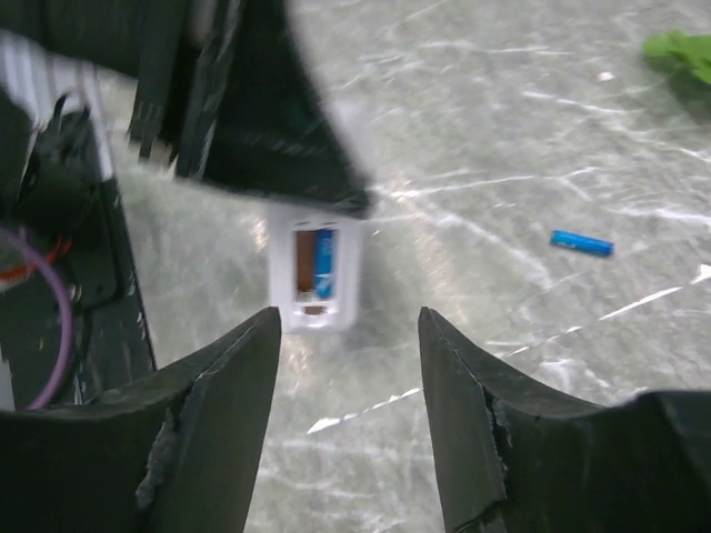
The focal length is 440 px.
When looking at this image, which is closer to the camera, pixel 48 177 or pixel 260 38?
pixel 260 38

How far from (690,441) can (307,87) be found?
6.71 inches

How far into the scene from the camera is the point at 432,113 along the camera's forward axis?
1.233 ft

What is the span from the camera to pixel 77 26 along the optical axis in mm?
149

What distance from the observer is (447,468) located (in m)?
0.098

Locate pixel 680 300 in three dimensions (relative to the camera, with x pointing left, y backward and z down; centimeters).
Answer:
(-22.7, -31.0, 2.6)

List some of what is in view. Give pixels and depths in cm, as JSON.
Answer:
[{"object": "remote control", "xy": [313, 278], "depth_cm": 23.5}]

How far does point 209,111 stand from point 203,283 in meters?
0.232

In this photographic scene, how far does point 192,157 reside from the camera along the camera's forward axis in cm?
16.5

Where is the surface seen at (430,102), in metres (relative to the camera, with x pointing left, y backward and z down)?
(-0.058, -0.379, -0.140)

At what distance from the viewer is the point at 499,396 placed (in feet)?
0.241

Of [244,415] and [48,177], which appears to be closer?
[244,415]

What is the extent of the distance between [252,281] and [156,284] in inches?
3.41

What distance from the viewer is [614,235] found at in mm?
328

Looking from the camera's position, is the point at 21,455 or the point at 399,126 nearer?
the point at 21,455

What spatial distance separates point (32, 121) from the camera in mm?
308

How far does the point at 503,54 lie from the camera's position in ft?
1.251

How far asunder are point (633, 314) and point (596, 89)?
0.189 metres
